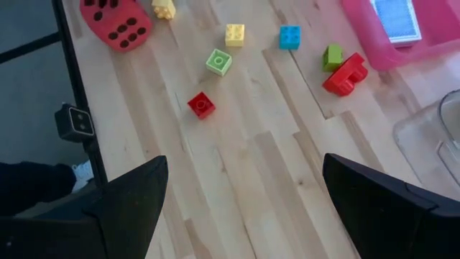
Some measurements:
Question: In this view, is the small red square block @ (200, 103) located to the left of the fingertips?
(A) Yes
(B) No
Answer: A

Question: Looking across the image horizontally, which side of the pale green block @ (219, 60) are the gripper fingers on?
(A) right
(B) left
Answer: A

Question: The blue block @ (290, 32) is fixed in place; which horizontal direction should the pale green block @ (219, 60) be shifted to reach it?
(A) left
(B) right
Answer: B

Question: Assuming the fingertips can cover 70cm in a straight line, is the yellow block @ (235, 29) too far for them to reach?
(A) Yes
(B) No
Answer: B

Question: Would a 16cm forward shift leave the gripper's fingertips short of the blue block @ (290, 32)?
(A) No
(B) Yes
Answer: B

Question: In the image, to move the small red square block @ (200, 103) to the yellow block @ (235, 29), is the direction down or up?
(A) down
(B) up
Answer: B

